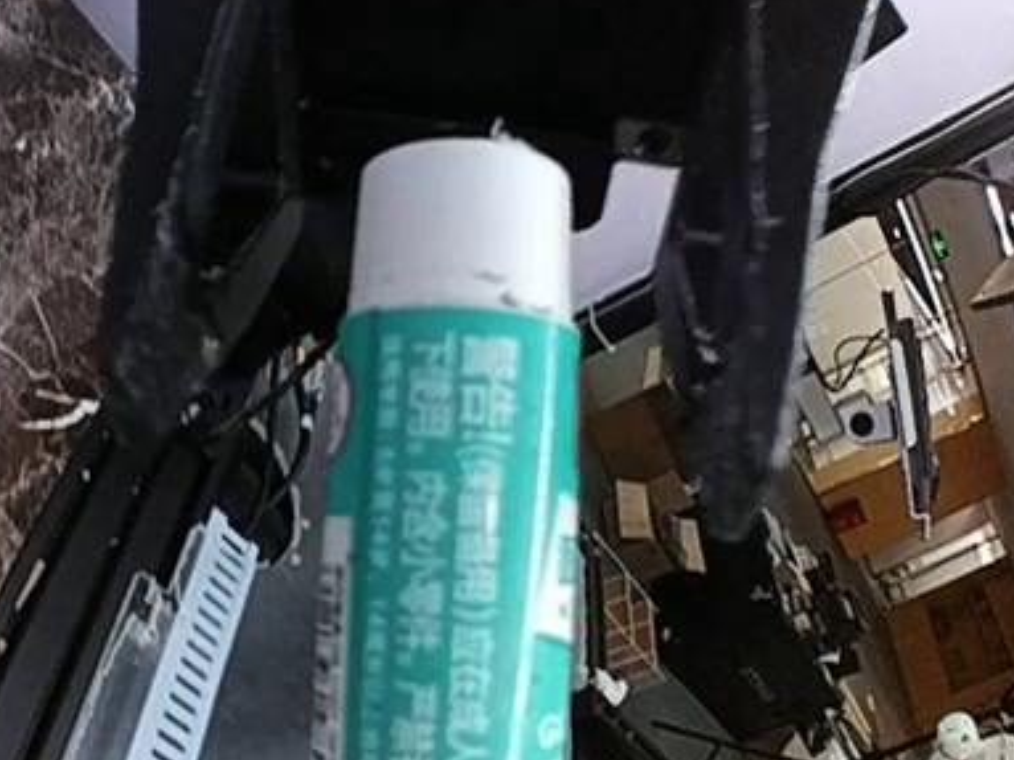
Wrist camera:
measured depth of the white cylinder near (464, 226): 8.0 cm.
breadth of the white cylinder near (464, 226): 2.0 cm.
depth of the glue stick: 7.7 cm.
